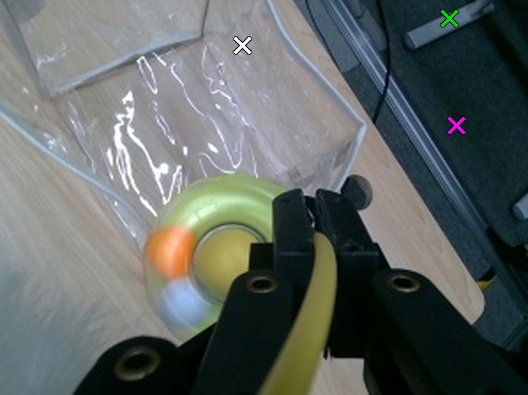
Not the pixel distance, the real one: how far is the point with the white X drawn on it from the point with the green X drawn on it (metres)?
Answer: Roughly 1.36 meters
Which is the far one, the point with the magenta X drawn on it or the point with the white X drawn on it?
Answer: The point with the magenta X drawn on it
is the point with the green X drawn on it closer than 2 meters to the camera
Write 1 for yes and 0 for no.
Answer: 1
